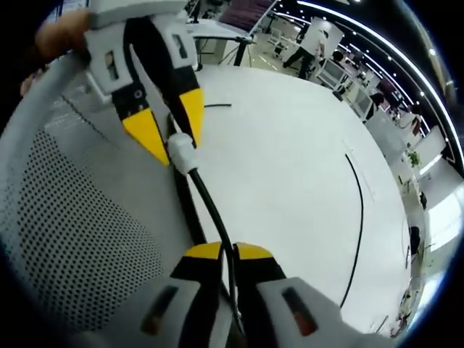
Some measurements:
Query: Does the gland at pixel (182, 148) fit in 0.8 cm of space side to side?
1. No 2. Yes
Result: 1.
